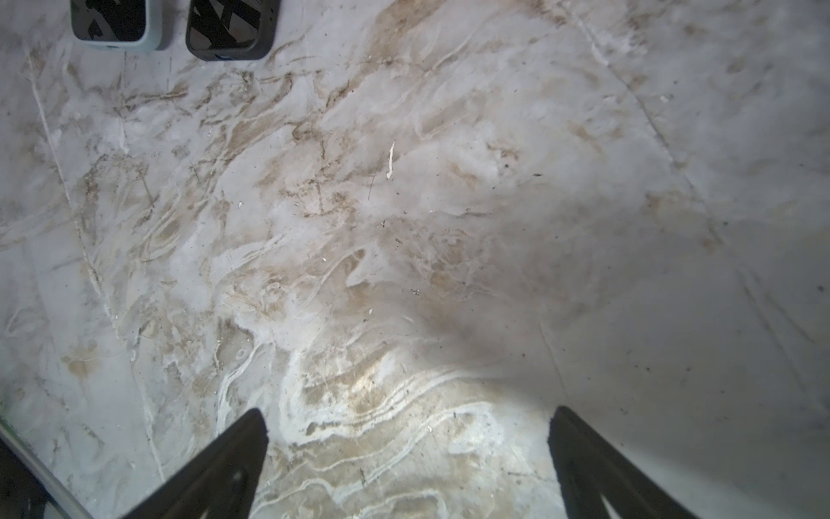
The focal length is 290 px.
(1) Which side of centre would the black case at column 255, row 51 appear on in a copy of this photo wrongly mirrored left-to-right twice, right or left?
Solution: Left
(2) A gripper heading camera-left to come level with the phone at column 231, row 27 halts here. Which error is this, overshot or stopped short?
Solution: Stopped short
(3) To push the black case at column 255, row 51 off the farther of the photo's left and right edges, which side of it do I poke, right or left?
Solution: Left
